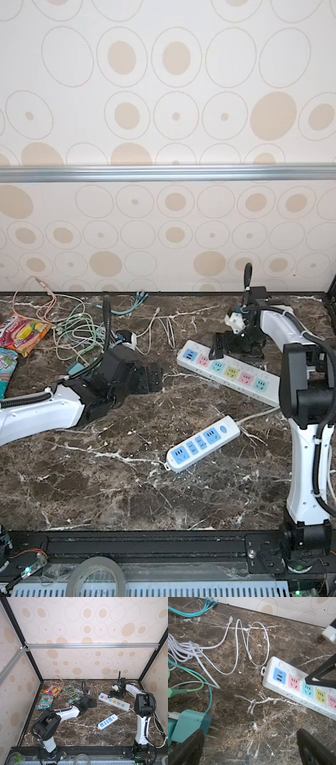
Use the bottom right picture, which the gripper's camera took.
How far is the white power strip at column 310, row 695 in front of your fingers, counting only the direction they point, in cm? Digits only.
13.2
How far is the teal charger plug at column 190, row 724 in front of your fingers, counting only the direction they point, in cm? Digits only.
3.7
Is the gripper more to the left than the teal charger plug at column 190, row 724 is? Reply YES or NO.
NO.
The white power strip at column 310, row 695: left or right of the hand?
right
